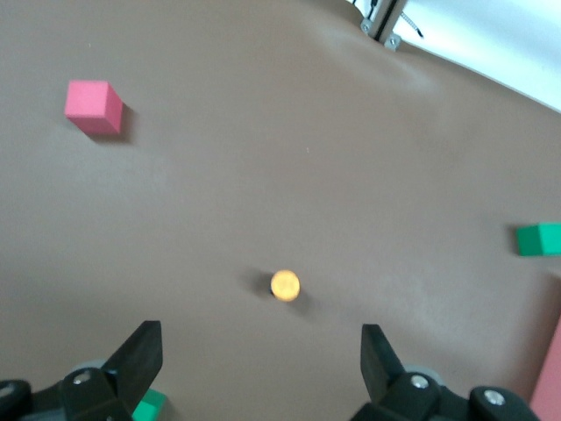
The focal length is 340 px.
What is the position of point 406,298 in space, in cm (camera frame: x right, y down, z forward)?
(19.5, 13.4, 53.6)

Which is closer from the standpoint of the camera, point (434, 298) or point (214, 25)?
point (434, 298)

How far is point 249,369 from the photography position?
0.50m

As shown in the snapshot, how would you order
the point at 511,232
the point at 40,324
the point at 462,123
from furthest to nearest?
the point at 462,123, the point at 511,232, the point at 40,324

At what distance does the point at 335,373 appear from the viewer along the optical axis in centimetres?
50.5

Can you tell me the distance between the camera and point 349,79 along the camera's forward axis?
616mm

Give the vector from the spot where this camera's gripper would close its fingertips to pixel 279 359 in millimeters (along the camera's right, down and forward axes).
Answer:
(4, 153, 340)

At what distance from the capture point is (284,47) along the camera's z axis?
62.3 centimetres

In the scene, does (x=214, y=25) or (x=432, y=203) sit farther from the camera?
(x=214, y=25)

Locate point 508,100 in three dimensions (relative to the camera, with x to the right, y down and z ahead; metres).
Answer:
(0.421, -0.213, 0.629)

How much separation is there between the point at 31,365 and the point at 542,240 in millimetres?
784

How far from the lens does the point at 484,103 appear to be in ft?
2.05

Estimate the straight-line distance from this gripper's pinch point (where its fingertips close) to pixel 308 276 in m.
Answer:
0.38

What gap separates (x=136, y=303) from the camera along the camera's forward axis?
0.51 metres

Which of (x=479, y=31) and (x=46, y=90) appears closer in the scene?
(x=46, y=90)

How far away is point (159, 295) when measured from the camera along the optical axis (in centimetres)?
51.5

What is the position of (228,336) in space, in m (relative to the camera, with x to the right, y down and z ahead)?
(-0.082, 0.183, 0.507)

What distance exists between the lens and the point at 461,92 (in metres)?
0.62

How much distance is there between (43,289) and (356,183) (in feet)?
1.69

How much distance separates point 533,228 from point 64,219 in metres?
0.74

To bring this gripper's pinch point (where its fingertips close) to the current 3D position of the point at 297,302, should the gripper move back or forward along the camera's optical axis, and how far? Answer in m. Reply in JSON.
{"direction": "forward", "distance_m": 0.360}

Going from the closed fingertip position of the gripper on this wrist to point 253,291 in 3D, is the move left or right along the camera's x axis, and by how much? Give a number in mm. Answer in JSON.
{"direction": "left", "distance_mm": 35}

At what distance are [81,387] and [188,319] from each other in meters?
0.43

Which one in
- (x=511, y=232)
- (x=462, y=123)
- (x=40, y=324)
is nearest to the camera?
(x=40, y=324)

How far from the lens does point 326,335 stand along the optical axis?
516 millimetres

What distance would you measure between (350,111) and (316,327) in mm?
371

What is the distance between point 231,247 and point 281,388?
0.22m
